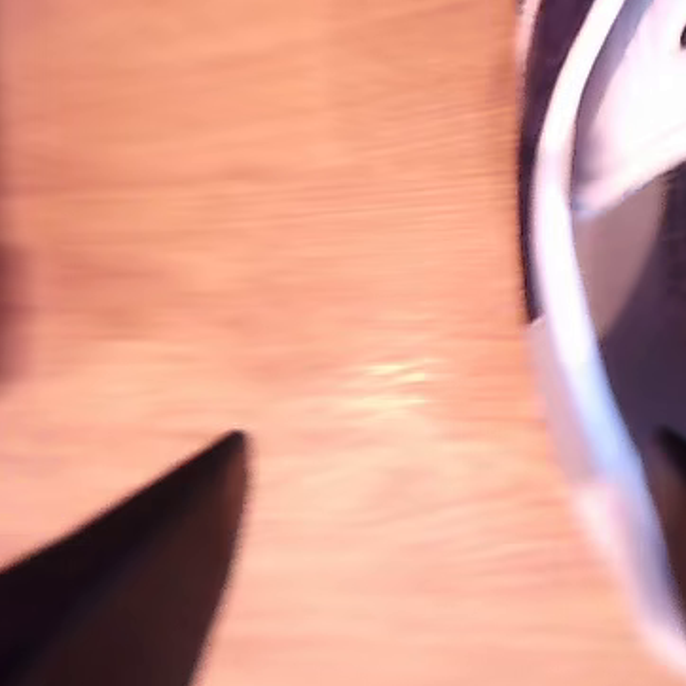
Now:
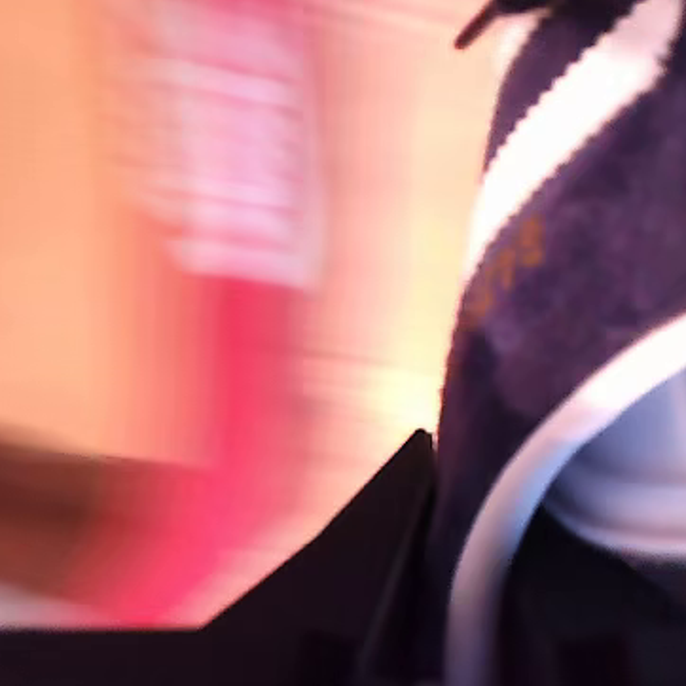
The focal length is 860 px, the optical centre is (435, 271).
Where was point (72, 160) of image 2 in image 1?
out of view
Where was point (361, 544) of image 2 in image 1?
on the gripper
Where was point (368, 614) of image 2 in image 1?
on the gripper
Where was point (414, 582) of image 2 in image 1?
on the gripper
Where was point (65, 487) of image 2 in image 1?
out of view
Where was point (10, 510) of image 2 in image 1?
out of view
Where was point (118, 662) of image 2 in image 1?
on the gripper
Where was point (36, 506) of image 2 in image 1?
out of view
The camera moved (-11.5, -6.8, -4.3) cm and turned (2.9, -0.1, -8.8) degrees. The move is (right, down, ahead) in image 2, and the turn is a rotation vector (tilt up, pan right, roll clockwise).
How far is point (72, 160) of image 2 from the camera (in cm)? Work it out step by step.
Same point in image 1: out of view, so can't triangulate
Depth by eye ≈ 33.8 cm
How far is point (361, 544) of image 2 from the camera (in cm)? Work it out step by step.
Same point in image 1: it moves with the camera, so can't triangulate
Depth by eye ≈ 9.4 cm
